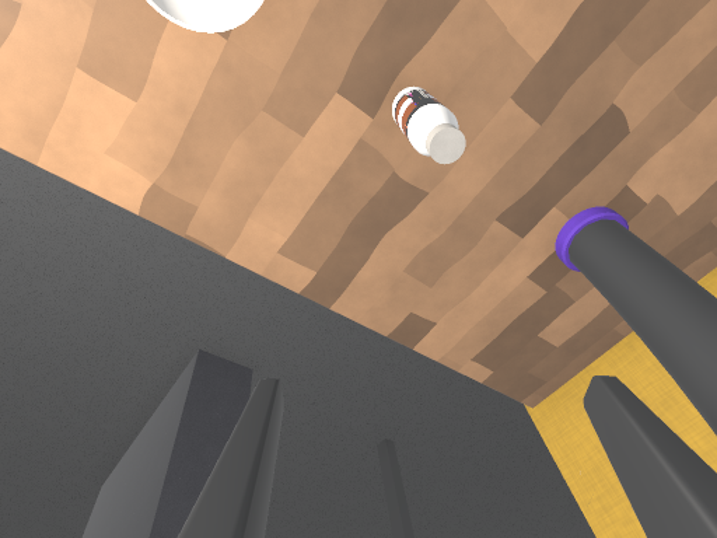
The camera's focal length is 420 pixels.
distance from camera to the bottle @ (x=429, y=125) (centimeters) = 35.4
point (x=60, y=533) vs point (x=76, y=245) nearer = point (x=76, y=245)
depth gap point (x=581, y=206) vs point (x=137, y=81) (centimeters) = 13.9
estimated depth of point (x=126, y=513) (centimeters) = 117.8
